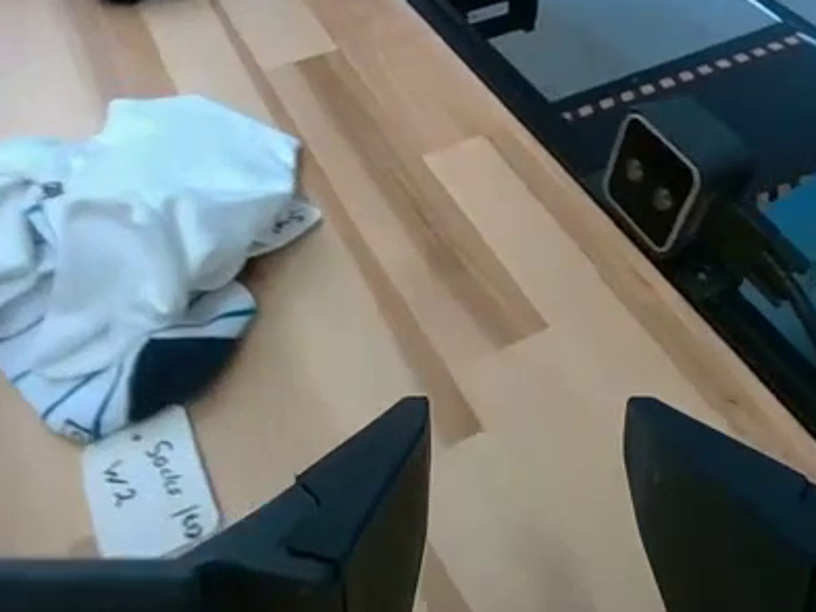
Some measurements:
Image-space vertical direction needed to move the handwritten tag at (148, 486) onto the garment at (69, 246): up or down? Up.
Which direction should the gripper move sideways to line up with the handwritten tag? Left.
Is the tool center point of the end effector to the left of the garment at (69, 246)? No.
